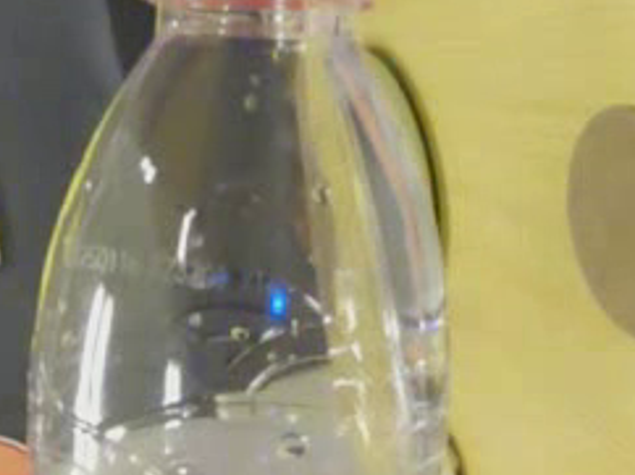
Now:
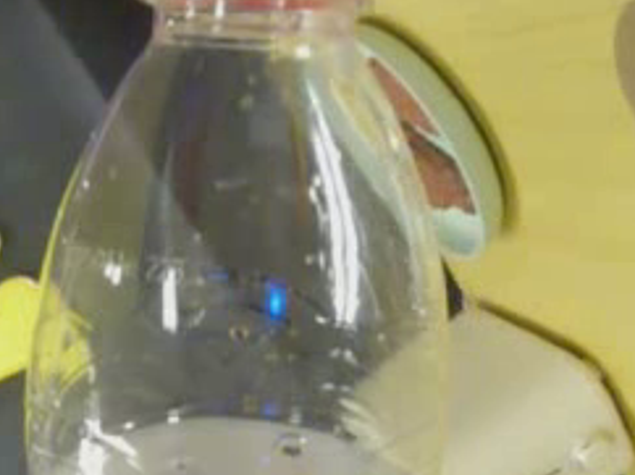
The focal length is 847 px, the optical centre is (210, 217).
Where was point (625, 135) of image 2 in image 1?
[552, 233]
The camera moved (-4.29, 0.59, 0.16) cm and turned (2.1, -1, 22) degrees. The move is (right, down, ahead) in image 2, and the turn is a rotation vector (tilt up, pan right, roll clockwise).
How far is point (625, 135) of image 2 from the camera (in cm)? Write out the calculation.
Same point in image 1: (552, 233)
Lens distortion: too large to triangulate
Estimated depth ≈ 40.6 cm
